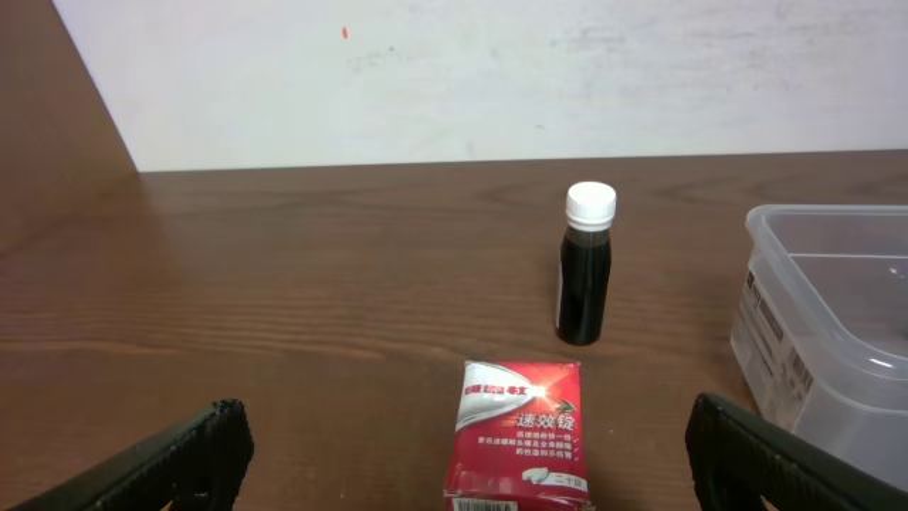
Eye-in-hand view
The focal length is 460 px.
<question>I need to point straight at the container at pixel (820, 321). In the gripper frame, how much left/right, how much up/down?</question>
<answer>Right 15.9cm, down 4.1cm</answer>
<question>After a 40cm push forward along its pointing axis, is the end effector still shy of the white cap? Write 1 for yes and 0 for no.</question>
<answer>0</answer>
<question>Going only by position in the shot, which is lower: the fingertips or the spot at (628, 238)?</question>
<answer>The fingertips</answer>
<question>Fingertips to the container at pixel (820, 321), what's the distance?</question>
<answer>19.0cm</answer>
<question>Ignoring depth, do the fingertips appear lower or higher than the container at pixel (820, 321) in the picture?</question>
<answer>Lower</answer>
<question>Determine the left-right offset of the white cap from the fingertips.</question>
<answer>Right 8.1cm</answer>
